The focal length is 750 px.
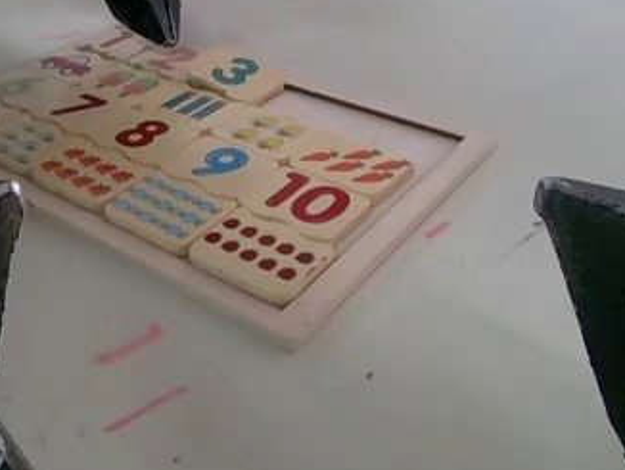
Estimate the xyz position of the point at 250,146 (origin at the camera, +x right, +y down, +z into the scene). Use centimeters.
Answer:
(-2.3, -3.1, 26.5)

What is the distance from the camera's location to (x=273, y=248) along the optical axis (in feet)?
0.716

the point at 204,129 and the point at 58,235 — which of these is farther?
the point at 204,129

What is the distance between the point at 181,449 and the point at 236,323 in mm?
41

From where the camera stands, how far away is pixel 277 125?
27.7 cm

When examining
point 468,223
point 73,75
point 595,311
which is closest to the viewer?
point 595,311

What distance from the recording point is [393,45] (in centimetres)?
34.8

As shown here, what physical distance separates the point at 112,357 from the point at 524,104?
19.2 cm

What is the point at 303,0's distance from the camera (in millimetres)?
395

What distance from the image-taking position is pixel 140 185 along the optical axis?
0.242 metres

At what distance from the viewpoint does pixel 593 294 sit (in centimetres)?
9.6

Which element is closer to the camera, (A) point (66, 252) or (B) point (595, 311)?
(B) point (595, 311)

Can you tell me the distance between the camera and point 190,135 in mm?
270

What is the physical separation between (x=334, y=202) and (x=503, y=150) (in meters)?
0.072

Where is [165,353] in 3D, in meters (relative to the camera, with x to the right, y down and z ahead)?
(-0.038, 0.030, 0.190)

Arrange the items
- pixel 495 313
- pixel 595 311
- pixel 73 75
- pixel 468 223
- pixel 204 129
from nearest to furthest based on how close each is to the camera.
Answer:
1. pixel 595 311
2. pixel 495 313
3. pixel 468 223
4. pixel 204 129
5. pixel 73 75

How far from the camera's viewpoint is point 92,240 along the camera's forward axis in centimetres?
22.3

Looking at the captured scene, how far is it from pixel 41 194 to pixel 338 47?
6.46 inches

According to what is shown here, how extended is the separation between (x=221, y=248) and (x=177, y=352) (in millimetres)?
38

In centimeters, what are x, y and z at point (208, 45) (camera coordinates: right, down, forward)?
(-5.0, -9.0, 34.7)

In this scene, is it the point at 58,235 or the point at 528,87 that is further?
the point at 528,87

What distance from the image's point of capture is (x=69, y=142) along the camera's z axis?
0.263 meters

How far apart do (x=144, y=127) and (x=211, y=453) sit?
143mm
